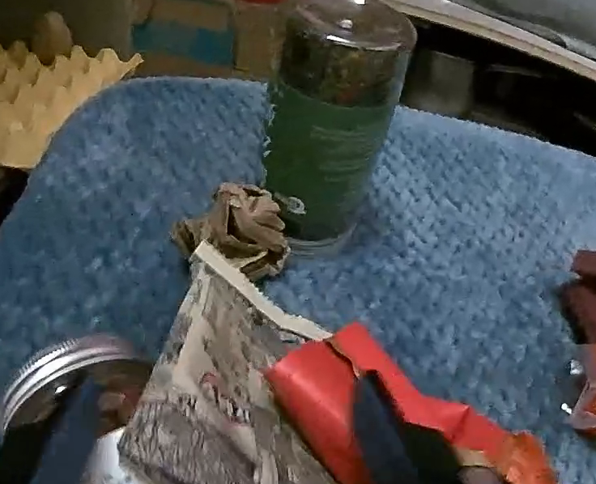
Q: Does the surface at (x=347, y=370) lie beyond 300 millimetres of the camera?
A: no
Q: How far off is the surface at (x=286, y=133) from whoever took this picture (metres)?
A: 0.213
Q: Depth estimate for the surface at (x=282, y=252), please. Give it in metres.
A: 0.238
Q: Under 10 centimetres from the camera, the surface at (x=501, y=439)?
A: no
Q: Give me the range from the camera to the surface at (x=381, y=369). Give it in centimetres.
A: 17.8
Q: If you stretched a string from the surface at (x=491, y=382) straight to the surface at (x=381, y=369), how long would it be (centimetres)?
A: 7.3
